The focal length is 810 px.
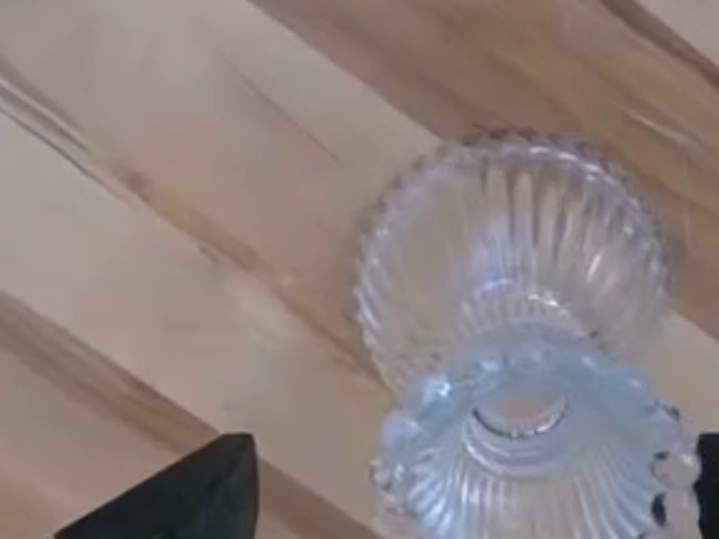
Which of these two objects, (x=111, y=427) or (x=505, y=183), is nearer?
(x=505, y=183)

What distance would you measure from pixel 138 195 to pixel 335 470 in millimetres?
81

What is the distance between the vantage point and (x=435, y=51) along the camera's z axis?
6.63 inches

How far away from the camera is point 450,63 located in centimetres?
16.8

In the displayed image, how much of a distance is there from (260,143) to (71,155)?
0.044 metres

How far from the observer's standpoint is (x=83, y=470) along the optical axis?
0.693 feet

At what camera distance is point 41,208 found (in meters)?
0.193

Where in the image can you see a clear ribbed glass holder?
(523, 378)

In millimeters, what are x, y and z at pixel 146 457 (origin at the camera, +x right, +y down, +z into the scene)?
(-54, 48, 207)

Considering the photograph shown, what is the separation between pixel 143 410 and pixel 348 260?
6.6cm

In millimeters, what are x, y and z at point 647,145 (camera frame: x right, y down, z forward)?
(60, -26, 166)

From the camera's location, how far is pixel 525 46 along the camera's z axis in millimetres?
165

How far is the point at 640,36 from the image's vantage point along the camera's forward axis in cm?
16.1

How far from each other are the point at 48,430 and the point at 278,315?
70 mm

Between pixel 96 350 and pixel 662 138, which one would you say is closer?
pixel 662 138

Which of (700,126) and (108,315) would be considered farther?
(108,315)

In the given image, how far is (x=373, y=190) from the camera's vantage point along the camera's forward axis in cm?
17.9

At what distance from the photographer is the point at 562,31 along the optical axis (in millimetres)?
163
